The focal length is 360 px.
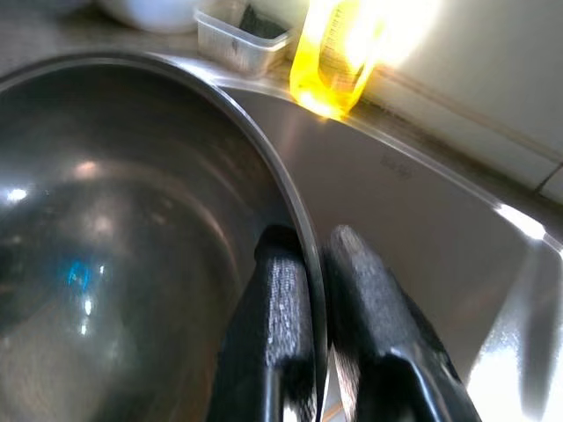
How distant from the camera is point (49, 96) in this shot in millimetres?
125

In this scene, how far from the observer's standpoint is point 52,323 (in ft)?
0.436

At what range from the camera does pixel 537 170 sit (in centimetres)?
33.2

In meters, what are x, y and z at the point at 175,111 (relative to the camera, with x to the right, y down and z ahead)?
(-0.035, -0.032, 0.119)

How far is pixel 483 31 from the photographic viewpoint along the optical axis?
0.999ft

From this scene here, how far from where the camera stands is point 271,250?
0.271 feet

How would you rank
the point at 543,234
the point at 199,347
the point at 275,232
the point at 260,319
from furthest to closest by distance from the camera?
1. the point at 543,234
2. the point at 199,347
3. the point at 275,232
4. the point at 260,319

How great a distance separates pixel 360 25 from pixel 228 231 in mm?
238

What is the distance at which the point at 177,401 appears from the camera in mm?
119

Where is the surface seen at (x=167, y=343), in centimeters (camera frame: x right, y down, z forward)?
(-4.0, 4.9, 12.6)

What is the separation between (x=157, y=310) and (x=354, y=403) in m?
0.087

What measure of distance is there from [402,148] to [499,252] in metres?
0.124

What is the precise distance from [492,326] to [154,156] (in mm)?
315

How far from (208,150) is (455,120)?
1.006ft

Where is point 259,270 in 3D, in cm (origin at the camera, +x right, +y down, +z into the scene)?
(-0.4, 1.4, 7.7)

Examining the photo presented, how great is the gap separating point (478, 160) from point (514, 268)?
0.112 meters

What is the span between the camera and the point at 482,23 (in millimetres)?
303

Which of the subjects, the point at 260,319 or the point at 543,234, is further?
the point at 543,234

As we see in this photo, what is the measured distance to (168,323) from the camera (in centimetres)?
12.8

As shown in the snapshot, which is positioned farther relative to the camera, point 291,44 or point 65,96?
point 291,44

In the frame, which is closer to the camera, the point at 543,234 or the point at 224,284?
the point at 224,284

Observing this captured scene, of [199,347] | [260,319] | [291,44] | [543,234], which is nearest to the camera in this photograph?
[260,319]

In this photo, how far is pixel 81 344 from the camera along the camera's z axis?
5.15 inches
